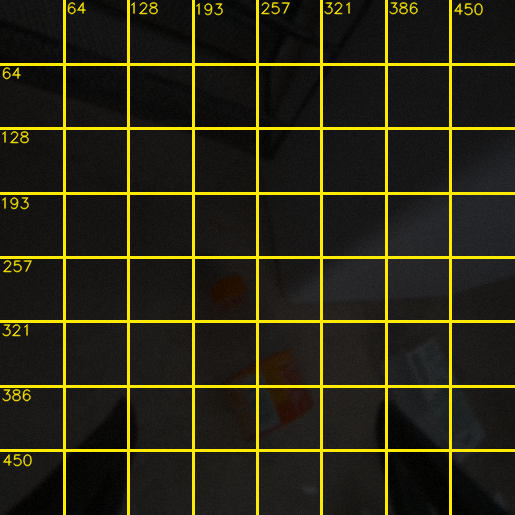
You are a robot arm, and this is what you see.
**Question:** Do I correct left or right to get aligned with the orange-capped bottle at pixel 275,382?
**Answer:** right

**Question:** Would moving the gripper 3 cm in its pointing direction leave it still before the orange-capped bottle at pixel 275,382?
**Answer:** yes

